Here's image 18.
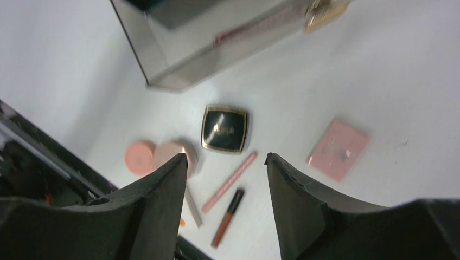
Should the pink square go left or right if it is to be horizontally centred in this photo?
left

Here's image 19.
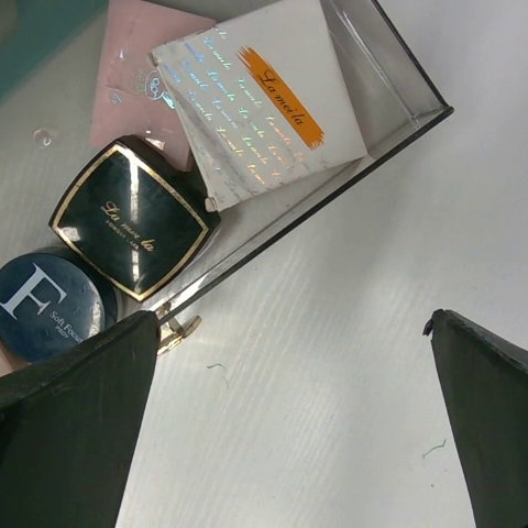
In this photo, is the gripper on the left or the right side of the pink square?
right

